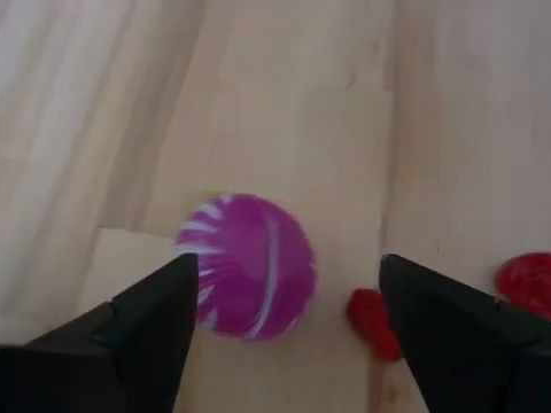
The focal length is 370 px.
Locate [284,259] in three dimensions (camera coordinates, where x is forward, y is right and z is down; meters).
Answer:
(0.131, 0.003, 0.019)

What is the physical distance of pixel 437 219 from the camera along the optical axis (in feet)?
0.550

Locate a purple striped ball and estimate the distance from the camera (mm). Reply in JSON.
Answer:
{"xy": [248, 266], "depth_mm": 127}

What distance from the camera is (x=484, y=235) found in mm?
163

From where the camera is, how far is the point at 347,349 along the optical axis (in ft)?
0.502

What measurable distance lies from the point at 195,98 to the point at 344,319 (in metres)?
0.139

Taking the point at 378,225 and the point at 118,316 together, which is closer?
the point at 118,316

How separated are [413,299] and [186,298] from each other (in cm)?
5.5

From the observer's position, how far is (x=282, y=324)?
0.435 ft

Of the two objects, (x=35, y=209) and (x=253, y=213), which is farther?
(x=35, y=209)

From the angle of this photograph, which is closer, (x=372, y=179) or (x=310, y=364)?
(x=310, y=364)

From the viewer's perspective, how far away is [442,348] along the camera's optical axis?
0.262ft

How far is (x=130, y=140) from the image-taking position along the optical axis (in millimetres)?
200

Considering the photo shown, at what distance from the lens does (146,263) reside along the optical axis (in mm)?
175

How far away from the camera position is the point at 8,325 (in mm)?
171

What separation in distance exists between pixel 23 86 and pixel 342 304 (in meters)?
0.228

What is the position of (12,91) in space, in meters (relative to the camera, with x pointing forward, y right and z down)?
(0.222, -0.165, -0.072)

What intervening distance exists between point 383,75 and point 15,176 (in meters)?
0.209
